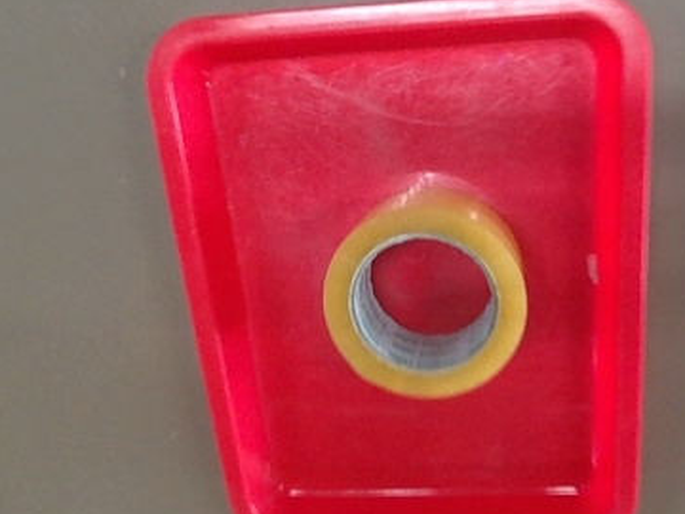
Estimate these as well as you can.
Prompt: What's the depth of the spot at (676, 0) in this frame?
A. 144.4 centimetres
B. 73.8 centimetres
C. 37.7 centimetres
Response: C

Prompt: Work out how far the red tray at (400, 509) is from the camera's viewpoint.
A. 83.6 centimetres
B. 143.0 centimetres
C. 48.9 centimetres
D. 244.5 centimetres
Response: C

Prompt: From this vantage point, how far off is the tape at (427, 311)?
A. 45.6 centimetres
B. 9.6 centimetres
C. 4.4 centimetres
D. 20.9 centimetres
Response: A

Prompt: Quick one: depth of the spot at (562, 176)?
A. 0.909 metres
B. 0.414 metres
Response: B

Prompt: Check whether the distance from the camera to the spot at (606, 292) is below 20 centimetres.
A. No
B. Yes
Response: A

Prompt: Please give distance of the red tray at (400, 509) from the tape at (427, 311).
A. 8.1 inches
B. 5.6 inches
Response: B

